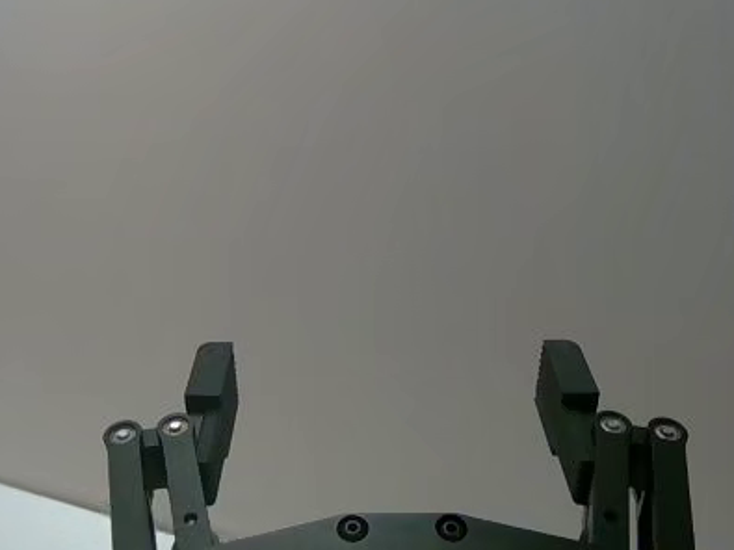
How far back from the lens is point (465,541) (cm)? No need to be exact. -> 12
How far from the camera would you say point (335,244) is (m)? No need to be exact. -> 0.45
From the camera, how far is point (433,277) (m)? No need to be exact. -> 0.43
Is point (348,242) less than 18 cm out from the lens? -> no
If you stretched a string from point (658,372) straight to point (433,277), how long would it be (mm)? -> 130
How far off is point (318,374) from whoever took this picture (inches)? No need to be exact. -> 19
